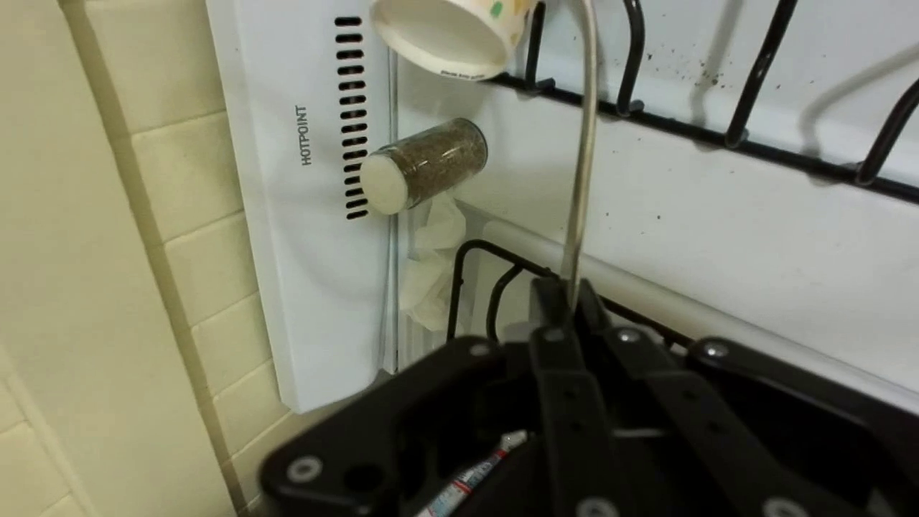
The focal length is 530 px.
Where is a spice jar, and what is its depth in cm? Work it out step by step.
Location: (431, 161)
Edge pixels: (411, 135), (435, 195)
Apparent span = √((435 − 411)² + (195 − 135)²) = 65 px
True span ≈ 4.1 cm
Depth = focal length × true span ÷ apparent span = 530 × 4.1 ÷ 65 = 33.4 cm
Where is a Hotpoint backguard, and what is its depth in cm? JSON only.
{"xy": [309, 229], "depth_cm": 41.5}
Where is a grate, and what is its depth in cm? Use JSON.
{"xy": [681, 128], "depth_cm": 29.7}
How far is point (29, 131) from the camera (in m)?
0.285
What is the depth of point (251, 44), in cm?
32.6
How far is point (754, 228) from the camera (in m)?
0.298
